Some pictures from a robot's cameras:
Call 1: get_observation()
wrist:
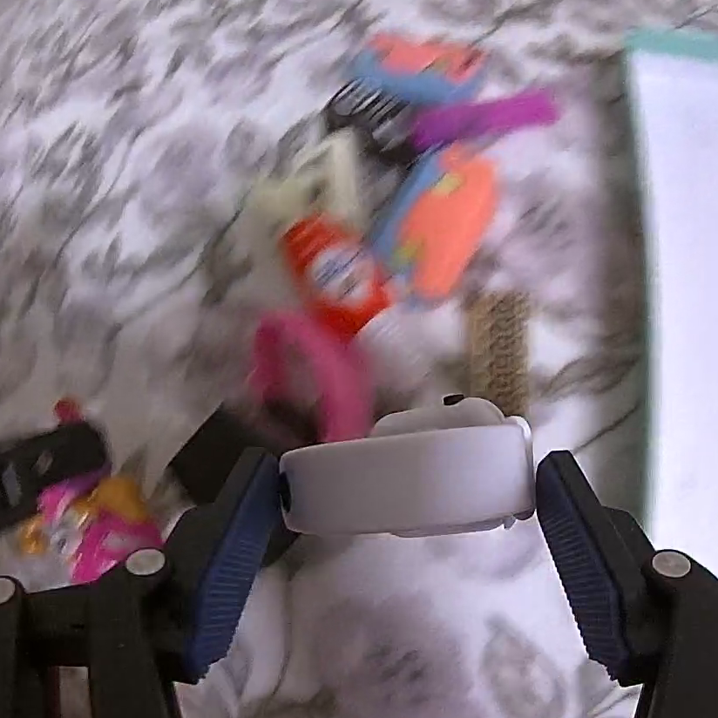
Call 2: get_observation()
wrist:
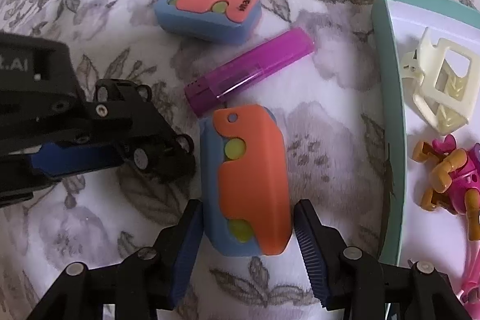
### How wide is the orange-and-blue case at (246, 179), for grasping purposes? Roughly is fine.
about 0.04 m

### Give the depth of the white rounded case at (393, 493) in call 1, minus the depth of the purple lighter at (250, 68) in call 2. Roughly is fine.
-0.03 m

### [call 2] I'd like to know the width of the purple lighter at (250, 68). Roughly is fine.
about 0.02 m

